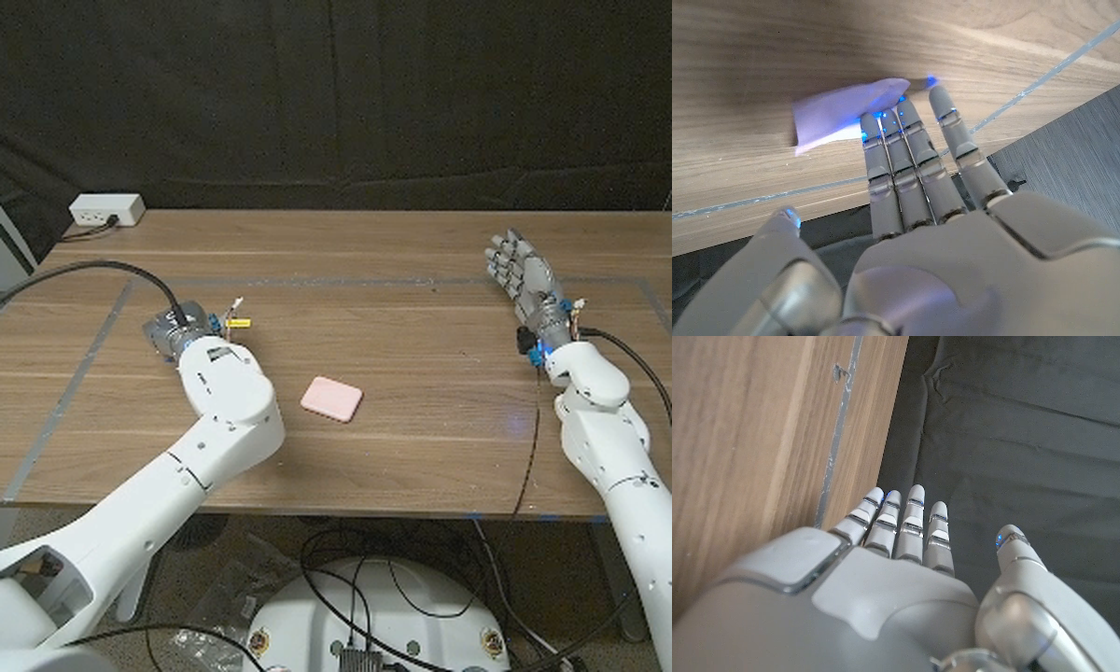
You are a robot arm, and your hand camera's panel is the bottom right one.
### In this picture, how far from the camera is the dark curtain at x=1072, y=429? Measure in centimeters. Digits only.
44.1

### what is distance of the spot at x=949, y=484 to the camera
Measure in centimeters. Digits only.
47.1

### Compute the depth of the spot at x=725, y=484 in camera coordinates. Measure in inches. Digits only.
4.9

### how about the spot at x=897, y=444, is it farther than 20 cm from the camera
yes

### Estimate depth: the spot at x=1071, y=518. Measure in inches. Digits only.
17.5

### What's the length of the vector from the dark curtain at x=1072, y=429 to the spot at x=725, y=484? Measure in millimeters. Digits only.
619

